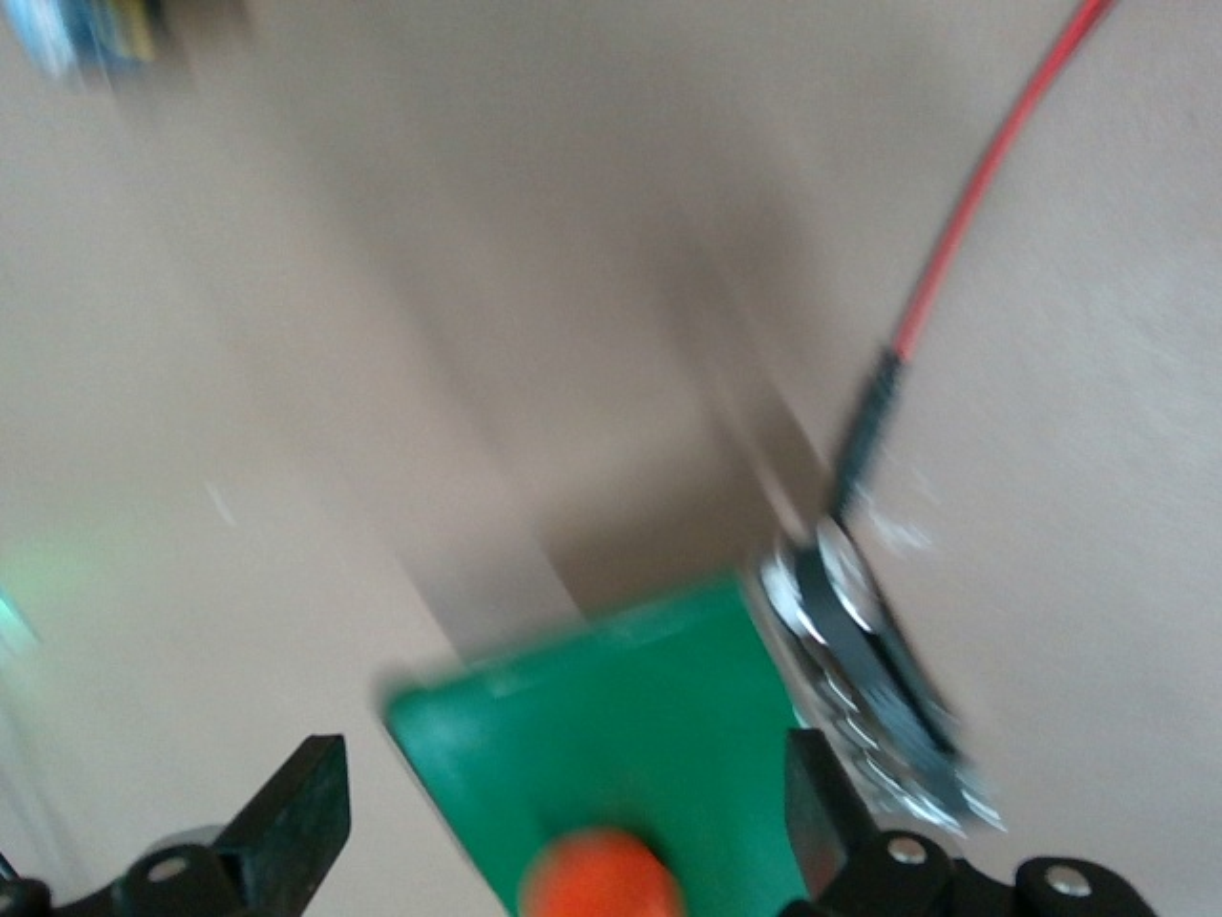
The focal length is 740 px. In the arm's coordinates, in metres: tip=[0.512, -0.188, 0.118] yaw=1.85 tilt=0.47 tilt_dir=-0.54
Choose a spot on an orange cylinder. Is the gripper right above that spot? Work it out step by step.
Orange cylinder: pixel (602, 879)
Where the gripper would land: (705, 508)
Offset right in the image ~ -0.012 m
Offset up in the image ~ -0.099 m
Image right, in the arm's axes = (cos(yaw), sin(yaw)) = (cos(1.85), sin(1.85)) = (-0.276, 0.961)
Image up, in the arm's axes = (-sin(yaw), cos(yaw)) = (-0.961, -0.276)
Move = offset right * image right + offset up * image up = -0.012 * (-0.276, 0.961) + (-0.099) * (-0.961, -0.276) = (0.098, 0.016) m
New position = tip + move = (0.512, -0.188) + (0.098, 0.016) = (0.610, -0.172) m
Length of the move = sqrt(0.098**2 + 0.016**2) = 0.099 m
Lined up (within 0.02 m)? 0.099 >= 0.02, so no
